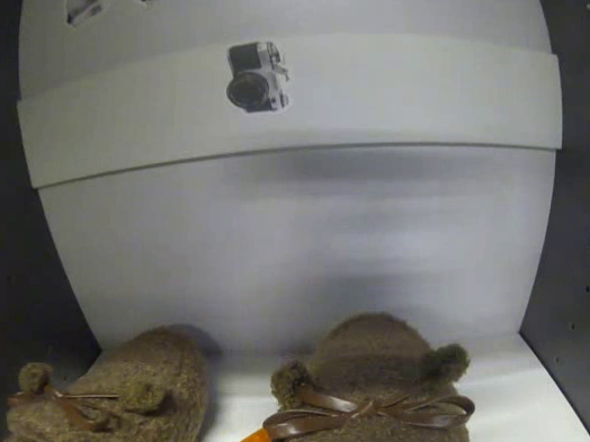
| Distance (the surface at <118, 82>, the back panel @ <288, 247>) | 156 millimeters |
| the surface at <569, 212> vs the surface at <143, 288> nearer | The surface at <569, 212> |
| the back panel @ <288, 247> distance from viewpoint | 214 millimeters |
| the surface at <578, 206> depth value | 162 millimeters |
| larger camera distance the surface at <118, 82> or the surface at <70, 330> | The surface at <70, 330> |
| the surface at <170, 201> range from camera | 209 millimeters |
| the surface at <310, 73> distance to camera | 184 millimeters |
